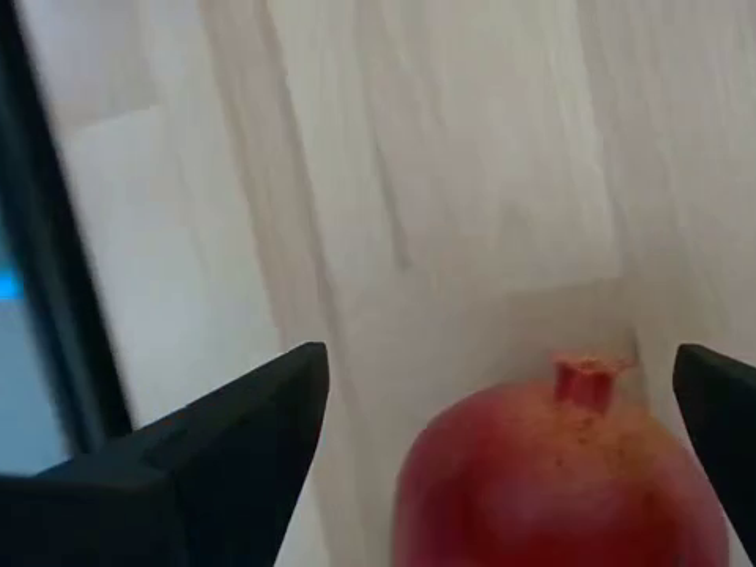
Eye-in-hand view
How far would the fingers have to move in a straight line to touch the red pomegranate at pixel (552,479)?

Roughly 2.4 cm.

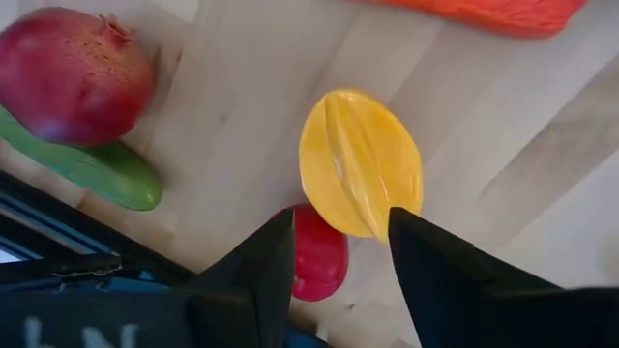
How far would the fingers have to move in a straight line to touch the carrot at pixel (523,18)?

Roughly 14.8 cm.

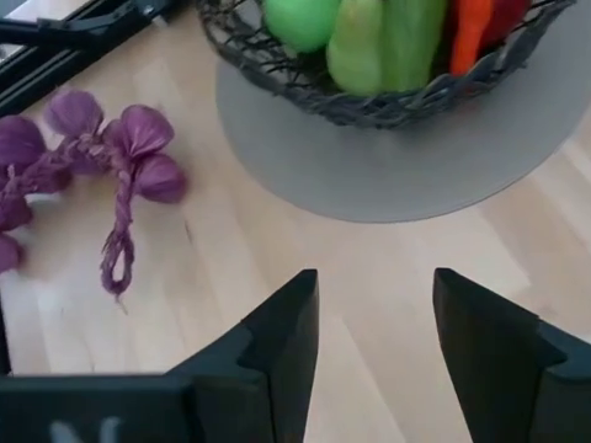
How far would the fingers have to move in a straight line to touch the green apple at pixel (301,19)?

Roughly 30.1 cm.

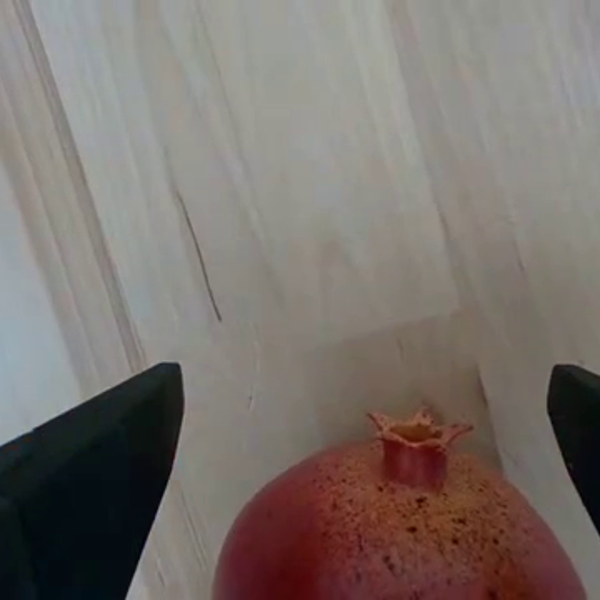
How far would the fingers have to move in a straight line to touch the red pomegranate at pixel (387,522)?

Roughly 2.4 cm.

